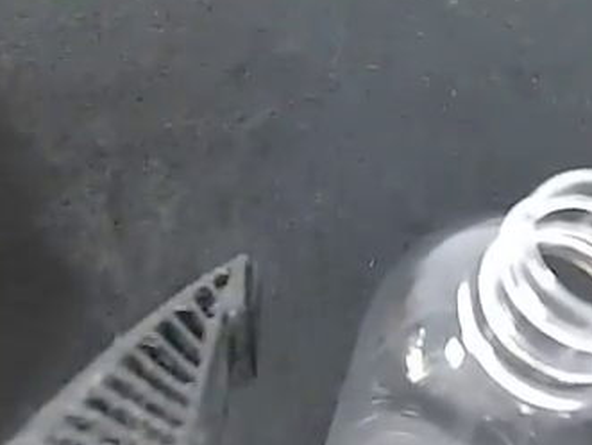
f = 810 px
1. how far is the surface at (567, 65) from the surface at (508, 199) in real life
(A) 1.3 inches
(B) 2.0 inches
(B) 2.0 inches
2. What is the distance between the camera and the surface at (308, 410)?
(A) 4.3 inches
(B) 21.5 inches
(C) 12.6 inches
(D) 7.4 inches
(D) 7.4 inches
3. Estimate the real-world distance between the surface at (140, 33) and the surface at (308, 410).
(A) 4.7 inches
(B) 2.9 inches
(A) 4.7 inches
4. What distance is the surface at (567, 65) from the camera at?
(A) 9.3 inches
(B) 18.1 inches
(A) 9.3 inches
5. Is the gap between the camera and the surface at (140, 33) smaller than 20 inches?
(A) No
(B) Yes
(B) Yes
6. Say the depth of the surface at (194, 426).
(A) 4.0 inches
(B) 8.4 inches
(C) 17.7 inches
(A) 4.0 inches
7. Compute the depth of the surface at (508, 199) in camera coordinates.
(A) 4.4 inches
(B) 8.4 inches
(B) 8.4 inches
